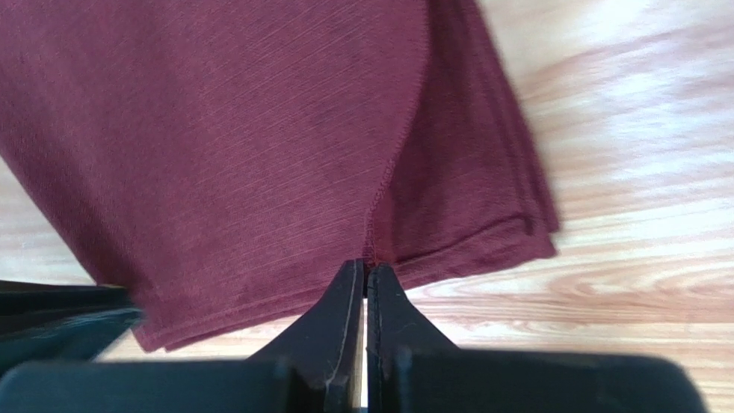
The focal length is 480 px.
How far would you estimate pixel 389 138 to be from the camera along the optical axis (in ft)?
0.635

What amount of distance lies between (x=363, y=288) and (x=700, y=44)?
0.129 metres

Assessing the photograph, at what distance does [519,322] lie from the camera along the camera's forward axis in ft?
0.692

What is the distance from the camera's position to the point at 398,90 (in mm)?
185

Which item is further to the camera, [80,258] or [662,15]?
[80,258]

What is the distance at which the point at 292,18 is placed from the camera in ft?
0.619

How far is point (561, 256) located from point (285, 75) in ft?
0.439

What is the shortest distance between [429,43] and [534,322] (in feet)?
0.408

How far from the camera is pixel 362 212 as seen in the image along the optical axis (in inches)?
8.33

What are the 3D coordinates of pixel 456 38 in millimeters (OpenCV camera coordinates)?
(31, -59, 171)

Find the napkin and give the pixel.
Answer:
(207, 117)

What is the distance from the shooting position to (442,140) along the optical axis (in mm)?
187

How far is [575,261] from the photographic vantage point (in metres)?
0.191

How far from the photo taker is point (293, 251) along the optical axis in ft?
0.765

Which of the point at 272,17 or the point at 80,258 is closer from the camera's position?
the point at 272,17

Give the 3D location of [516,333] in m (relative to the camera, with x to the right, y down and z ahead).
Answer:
(0.067, 0.057, 0.214)

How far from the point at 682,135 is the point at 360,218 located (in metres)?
0.124

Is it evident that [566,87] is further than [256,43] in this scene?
No
